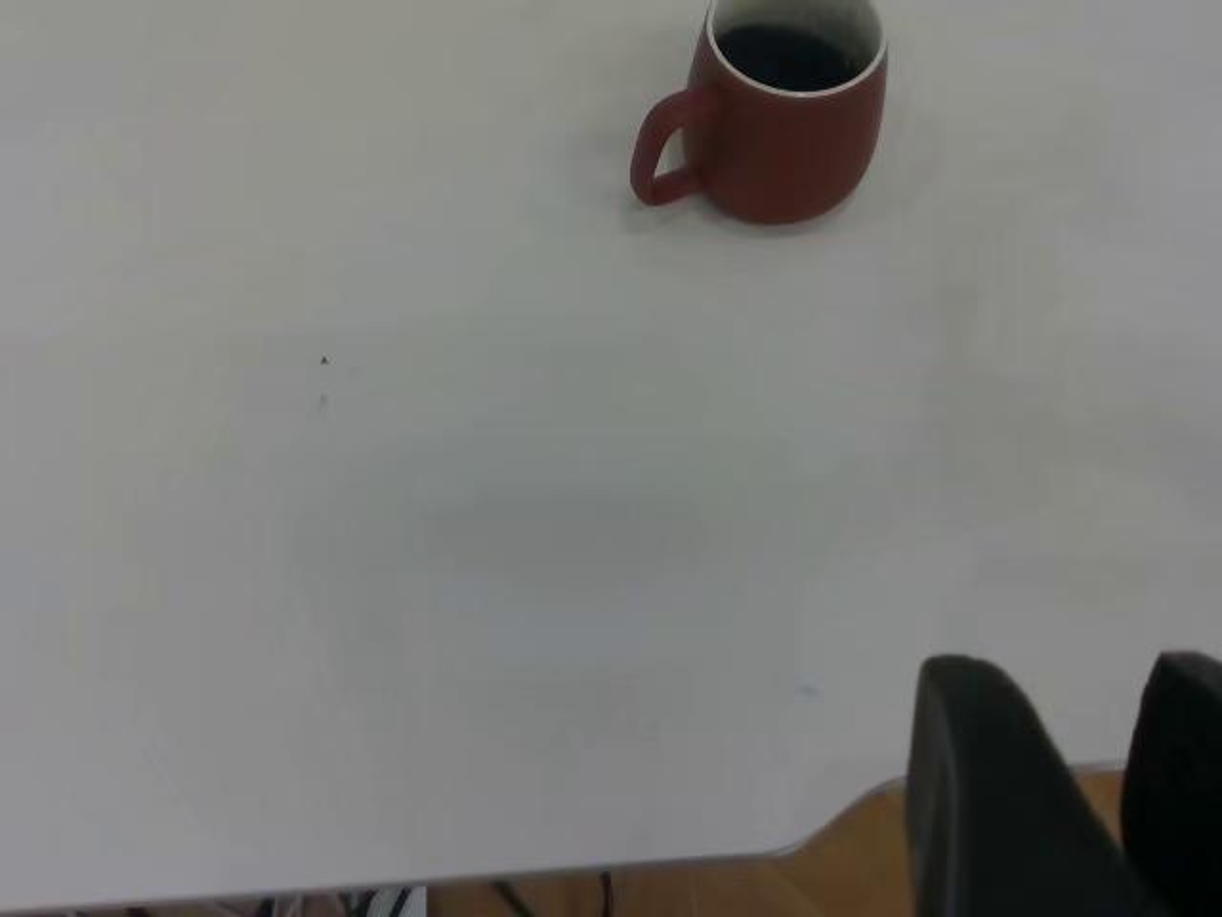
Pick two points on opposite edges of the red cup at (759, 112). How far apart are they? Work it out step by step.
Actual span ≈ 10.8 cm
Opposite edges: (650, 112), (883, 112)
Apparent span = 883 − 650 = 233 px
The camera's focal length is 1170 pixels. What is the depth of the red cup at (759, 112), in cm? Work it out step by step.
Depth = focal length × actual span / apparent span = 1170 × 10.8 / 233 = 54.2 cm
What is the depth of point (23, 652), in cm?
48.8
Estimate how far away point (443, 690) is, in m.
0.480
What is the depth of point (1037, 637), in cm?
48.9
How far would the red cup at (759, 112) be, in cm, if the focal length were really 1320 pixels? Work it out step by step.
Depth = focal length × actual span / apparent span = 1320 × 10.8 / 233 = 61.2 cm
